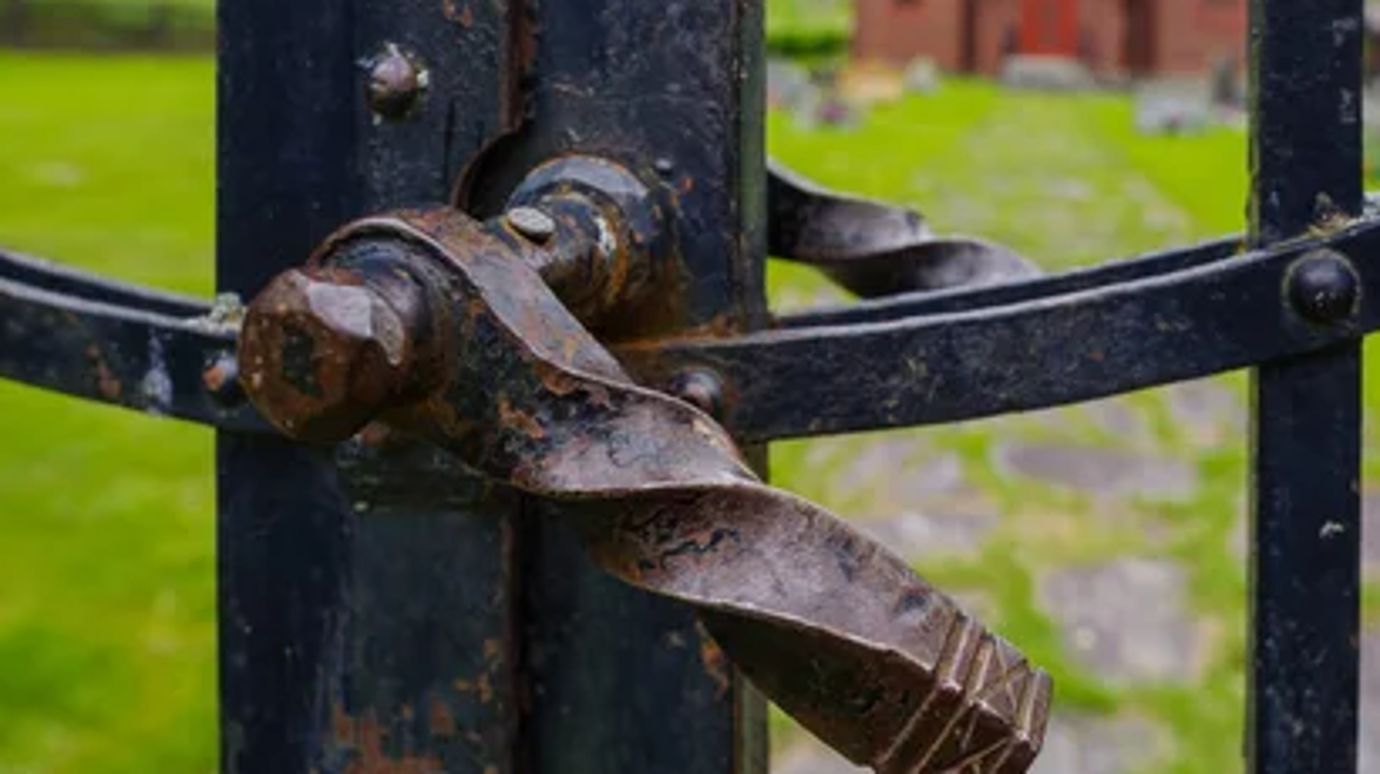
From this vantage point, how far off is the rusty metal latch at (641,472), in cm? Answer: 42.4 centimetres from the camera.
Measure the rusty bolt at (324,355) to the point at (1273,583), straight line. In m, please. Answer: They're about 0.162 metres apart.
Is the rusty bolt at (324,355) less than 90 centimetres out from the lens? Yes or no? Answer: Yes
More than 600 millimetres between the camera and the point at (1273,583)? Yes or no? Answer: No
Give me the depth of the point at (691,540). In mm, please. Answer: Looks like 424 millimetres.
